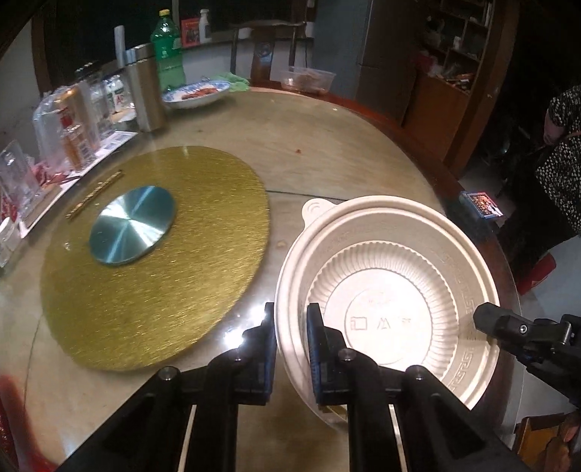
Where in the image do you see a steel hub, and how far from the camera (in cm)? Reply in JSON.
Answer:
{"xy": [132, 224], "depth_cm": 22.0}

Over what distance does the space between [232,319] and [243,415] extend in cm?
8.6

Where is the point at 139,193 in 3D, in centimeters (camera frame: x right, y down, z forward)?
(-19.4, -5.8, 25.0)

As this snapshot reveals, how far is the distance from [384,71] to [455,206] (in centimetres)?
131.4

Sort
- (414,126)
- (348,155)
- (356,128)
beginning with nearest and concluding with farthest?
(348,155), (356,128), (414,126)

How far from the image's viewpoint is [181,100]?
41.9 cm

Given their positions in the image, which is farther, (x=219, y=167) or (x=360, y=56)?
(x=360, y=56)

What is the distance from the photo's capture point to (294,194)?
297mm

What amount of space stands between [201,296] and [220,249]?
50 mm

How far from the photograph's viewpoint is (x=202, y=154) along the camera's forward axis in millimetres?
316

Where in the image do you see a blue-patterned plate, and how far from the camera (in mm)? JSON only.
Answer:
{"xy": [196, 93], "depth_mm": 468}

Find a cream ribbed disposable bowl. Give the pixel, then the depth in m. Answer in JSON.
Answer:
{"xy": [386, 292], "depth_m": 0.152}

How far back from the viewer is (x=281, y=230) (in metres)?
0.259

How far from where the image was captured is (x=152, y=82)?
31.3 cm

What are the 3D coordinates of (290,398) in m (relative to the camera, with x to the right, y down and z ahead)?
(0.000, 0.129, 0.153)

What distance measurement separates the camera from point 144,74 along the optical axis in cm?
29.0

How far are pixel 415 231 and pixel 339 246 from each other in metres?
0.057

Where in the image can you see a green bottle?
(166,54)

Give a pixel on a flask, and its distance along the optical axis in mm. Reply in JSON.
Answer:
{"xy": [145, 95], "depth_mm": 324}

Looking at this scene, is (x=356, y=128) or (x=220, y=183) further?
(x=356, y=128)

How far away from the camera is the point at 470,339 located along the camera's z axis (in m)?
0.109

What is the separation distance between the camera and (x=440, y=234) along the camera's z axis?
0.452ft

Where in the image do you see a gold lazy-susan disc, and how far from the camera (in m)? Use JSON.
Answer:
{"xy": [155, 254], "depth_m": 0.205}
